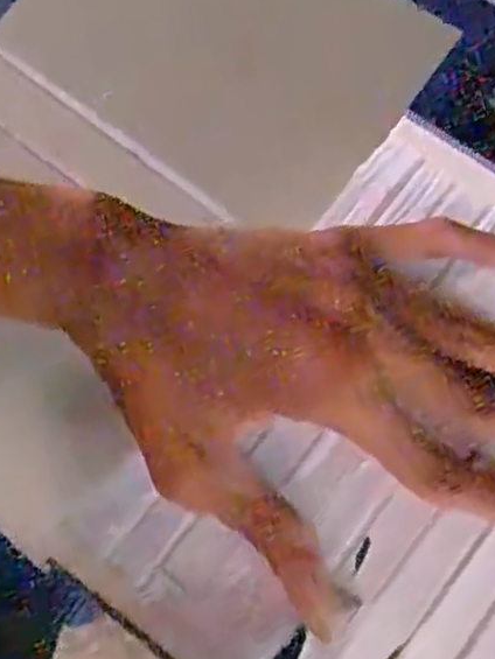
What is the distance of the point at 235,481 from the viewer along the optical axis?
281 millimetres

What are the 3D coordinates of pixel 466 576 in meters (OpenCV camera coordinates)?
(0.072, 0.080, 0.269)

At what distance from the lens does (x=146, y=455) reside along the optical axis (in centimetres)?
28.2

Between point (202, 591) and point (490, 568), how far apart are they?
0.314ft

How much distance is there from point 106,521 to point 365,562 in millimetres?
89

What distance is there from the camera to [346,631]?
27.4 cm

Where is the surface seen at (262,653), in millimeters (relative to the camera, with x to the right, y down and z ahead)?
(5, 106, 277)

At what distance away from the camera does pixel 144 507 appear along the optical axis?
0.285m

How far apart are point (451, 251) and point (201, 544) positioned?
0.132 meters

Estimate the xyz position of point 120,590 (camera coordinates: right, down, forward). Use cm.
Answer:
(-4.2, 8.8, 28.5)

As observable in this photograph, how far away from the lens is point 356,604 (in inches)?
10.81

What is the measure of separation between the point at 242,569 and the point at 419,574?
0.059 metres

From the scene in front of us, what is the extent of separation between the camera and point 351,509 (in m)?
0.277

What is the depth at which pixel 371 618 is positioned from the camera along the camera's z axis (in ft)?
0.897

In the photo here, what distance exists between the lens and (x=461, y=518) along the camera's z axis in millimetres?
269

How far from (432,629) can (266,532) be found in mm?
62

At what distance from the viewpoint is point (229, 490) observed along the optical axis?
11.09 inches

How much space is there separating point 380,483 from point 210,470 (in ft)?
0.188
